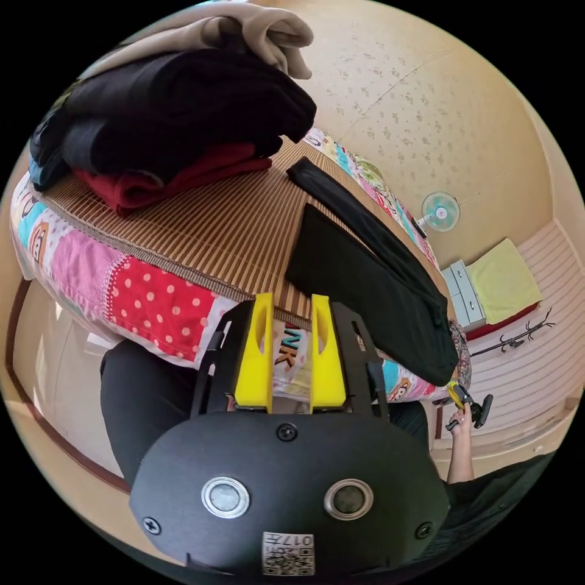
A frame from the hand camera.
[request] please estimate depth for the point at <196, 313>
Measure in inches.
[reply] It's roughly 6.9 in from the lens.
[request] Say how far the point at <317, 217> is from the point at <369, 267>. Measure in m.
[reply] approx 0.194 m
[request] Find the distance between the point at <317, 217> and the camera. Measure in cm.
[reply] About 38.5 cm from the camera.
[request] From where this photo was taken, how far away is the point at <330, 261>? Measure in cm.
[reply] Its depth is about 34.2 cm.
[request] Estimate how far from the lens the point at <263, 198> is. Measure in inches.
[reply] Estimated at 12.5 in.
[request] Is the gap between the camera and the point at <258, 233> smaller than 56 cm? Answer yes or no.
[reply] Yes.
